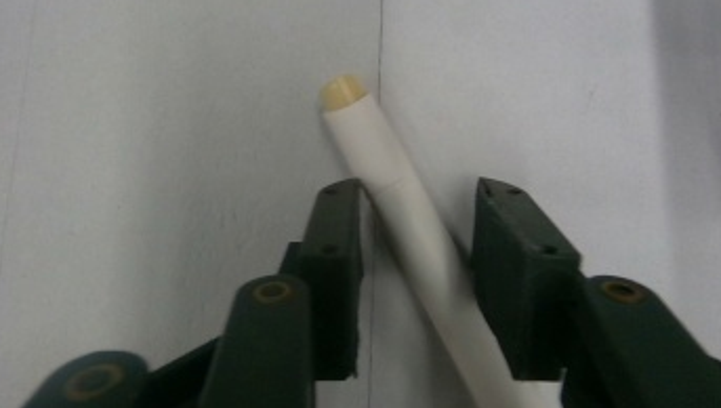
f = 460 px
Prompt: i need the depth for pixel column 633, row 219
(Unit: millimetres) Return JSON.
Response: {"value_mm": 109}

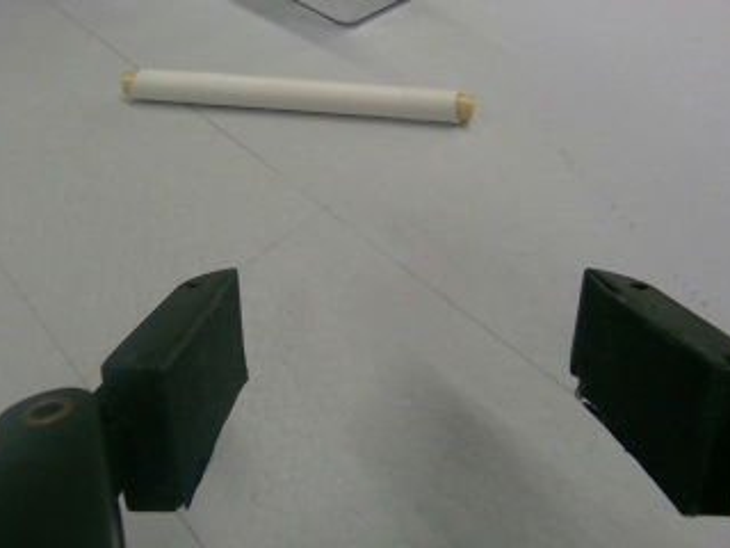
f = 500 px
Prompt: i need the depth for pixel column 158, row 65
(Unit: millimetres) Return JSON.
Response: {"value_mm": 230}

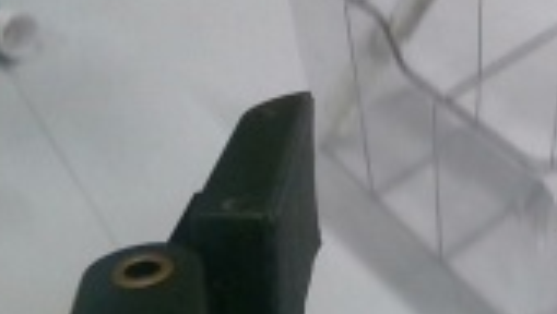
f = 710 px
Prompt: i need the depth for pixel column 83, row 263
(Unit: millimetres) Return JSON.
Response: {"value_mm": 295}

